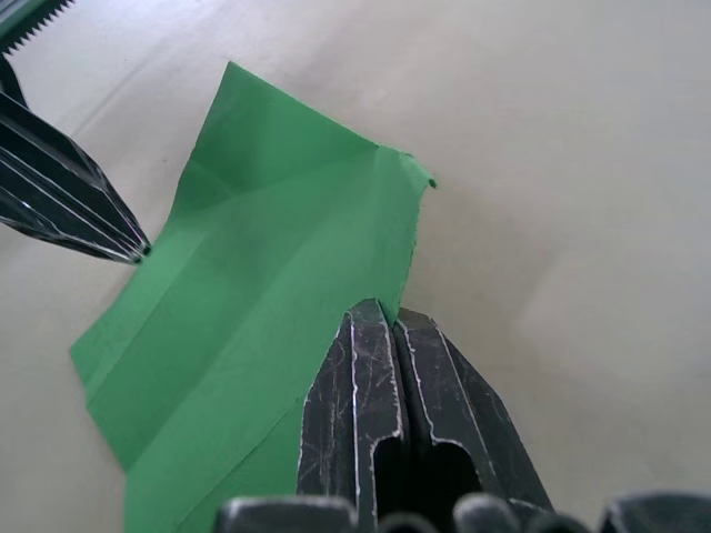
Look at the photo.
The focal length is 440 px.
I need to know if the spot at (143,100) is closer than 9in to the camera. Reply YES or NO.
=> NO.
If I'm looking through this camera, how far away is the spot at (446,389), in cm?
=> Looks like 6.4cm.
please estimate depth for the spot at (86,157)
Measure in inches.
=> I'd estimate 5.4in.
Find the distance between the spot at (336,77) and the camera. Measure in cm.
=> 19.9cm.
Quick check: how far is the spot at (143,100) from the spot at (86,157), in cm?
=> Somewhere around 18.5cm.
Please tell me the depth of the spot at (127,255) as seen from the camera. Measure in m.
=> It's about 0.127m away.
